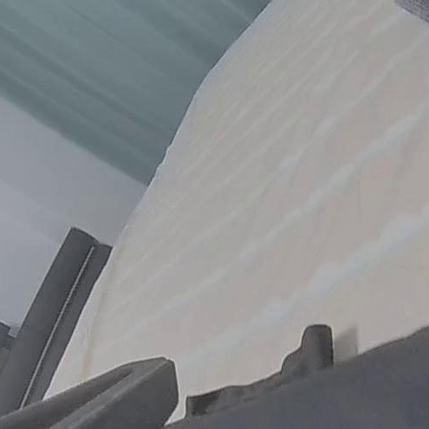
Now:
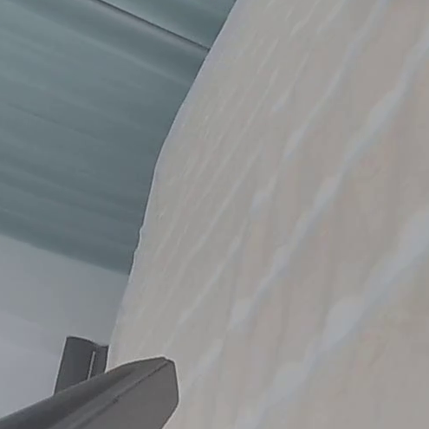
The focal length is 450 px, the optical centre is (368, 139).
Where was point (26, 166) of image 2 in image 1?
[74, 61]
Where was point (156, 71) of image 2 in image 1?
[222, 1]
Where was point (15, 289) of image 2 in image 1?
[35, 172]
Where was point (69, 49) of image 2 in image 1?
out of view
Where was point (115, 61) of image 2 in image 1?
out of view
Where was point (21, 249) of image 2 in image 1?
[49, 136]
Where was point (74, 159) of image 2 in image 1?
[120, 65]
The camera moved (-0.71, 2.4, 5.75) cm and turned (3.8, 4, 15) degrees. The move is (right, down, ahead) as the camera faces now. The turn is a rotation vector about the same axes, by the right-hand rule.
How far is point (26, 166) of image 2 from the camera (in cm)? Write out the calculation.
In image 1: (74, 61)
Lens distortion: too large to triangulate
Estimated depth ≈ 174.9 cm
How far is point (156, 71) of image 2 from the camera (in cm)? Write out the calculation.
In image 1: (222, 1)
Lens distortion: too large to triangulate
Estimated depth ≈ 156.0 cm
